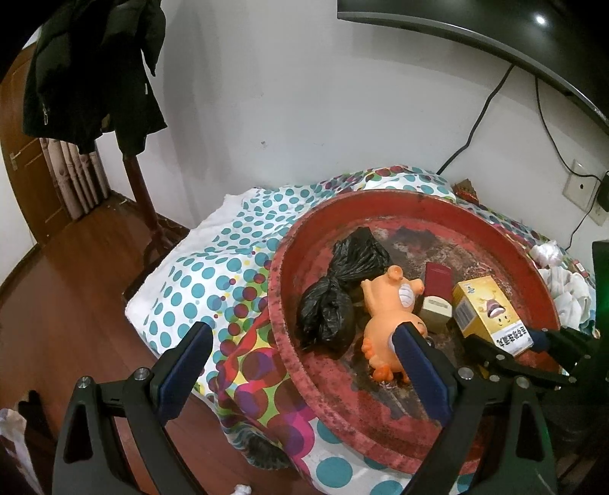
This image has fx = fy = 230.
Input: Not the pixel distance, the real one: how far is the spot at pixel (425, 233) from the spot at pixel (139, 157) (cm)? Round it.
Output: approx 139 cm
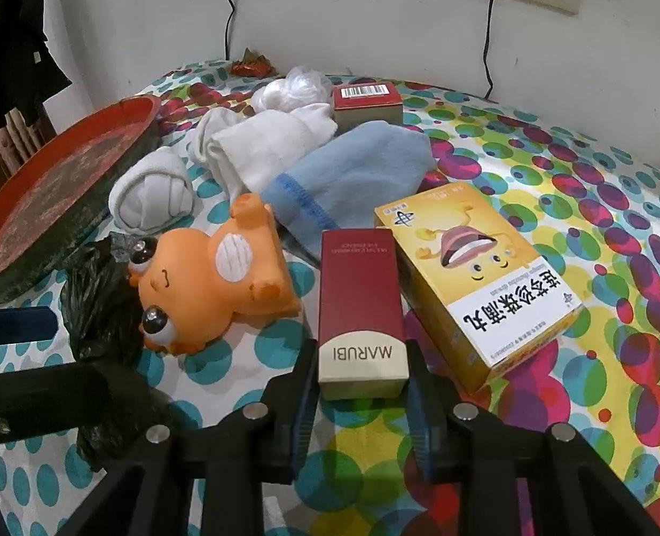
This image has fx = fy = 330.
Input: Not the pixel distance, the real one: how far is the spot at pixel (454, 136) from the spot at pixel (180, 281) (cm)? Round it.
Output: approx 22 cm
